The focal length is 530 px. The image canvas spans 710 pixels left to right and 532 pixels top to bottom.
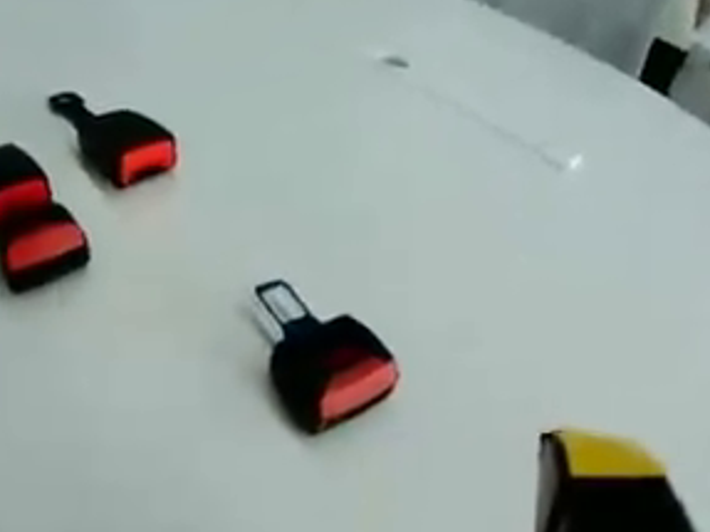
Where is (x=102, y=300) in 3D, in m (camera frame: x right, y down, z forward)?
(-0.133, 0.021, 0.256)

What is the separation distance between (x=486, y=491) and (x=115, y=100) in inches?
16.37

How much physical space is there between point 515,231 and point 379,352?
0.678 ft

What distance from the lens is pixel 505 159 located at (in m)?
0.490

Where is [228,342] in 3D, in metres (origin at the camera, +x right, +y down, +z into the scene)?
(-0.063, 0.040, 0.261)

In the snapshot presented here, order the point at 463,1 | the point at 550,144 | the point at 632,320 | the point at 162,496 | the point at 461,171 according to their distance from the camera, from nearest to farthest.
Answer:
1. the point at 162,496
2. the point at 632,320
3. the point at 461,171
4. the point at 550,144
5. the point at 463,1

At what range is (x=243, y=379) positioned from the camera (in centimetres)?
24.8

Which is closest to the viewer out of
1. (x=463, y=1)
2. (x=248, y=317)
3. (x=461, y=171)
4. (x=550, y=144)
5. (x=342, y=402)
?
(x=342, y=402)

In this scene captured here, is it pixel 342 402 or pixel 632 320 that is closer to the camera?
pixel 342 402

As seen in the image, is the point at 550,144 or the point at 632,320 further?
the point at 550,144

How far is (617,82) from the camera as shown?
34.33 inches

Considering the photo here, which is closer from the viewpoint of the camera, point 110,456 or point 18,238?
point 110,456

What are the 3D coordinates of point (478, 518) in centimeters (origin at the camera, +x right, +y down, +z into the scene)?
(6.4, 11.8, 22.4)

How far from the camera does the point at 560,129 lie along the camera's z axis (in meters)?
0.589

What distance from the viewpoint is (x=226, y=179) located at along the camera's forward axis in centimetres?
36.2

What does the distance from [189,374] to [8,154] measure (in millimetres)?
194

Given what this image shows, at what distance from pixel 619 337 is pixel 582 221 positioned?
0.136 meters

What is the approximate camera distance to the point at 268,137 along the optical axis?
41.7 cm

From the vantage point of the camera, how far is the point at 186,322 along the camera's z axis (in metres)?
0.262

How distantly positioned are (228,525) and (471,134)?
0.431 metres

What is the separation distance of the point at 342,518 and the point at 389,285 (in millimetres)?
150

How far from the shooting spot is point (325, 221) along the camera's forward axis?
353mm

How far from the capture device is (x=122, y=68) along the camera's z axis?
459 millimetres
